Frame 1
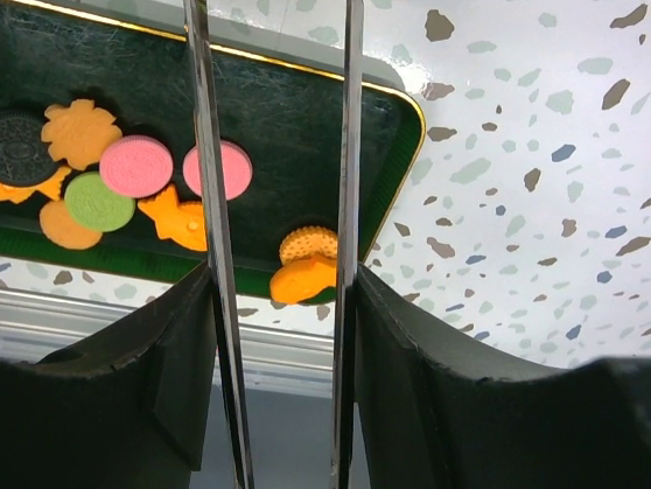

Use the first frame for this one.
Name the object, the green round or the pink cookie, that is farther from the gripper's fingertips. the green round
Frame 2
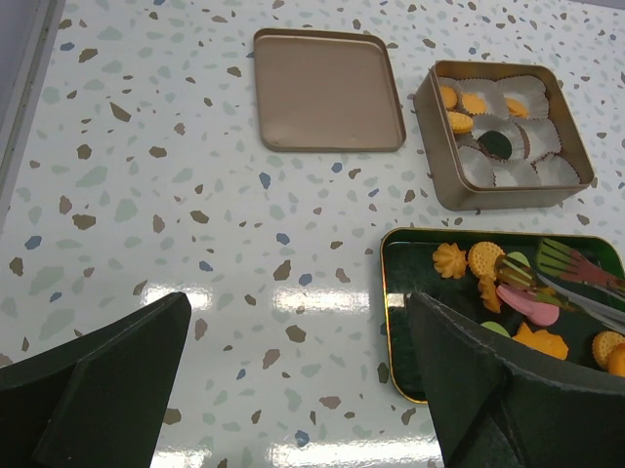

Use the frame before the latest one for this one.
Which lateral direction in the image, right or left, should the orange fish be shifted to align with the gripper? right
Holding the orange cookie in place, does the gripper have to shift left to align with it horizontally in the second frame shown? no
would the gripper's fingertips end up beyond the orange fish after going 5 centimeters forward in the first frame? no
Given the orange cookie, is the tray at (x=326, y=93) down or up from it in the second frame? up
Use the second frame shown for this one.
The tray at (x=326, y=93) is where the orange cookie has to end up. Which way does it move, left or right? left
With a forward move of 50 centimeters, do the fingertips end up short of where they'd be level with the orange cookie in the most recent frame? no
